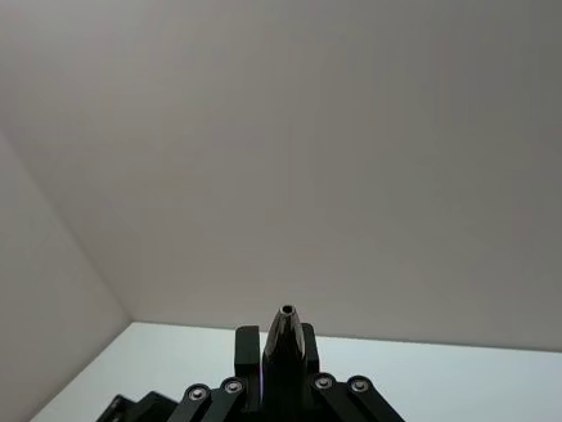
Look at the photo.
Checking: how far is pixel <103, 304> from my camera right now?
96.1 cm.
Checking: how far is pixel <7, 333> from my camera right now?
83.4 cm.
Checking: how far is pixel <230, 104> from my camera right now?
56.6 cm.
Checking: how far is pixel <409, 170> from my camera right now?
49.8 cm.
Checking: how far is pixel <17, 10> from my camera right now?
65.7 cm.
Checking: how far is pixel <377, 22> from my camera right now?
42.0 cm.
